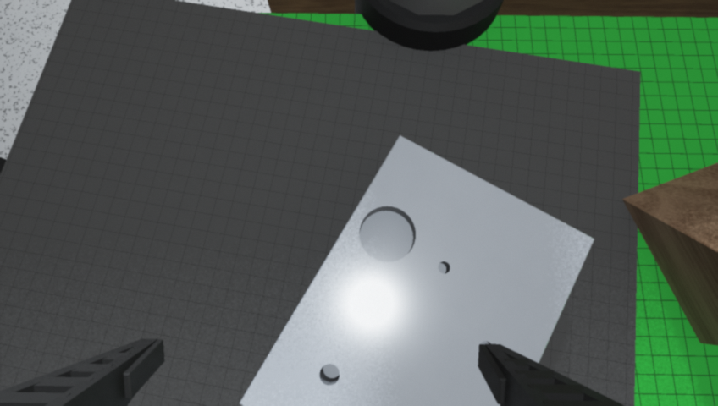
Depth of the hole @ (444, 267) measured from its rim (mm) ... 8 millimetres
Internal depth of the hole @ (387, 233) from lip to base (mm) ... 9 millimetres
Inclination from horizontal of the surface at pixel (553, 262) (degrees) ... 0°
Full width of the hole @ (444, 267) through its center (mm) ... 5 millimetres
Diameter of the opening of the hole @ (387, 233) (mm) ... 24 millimetres
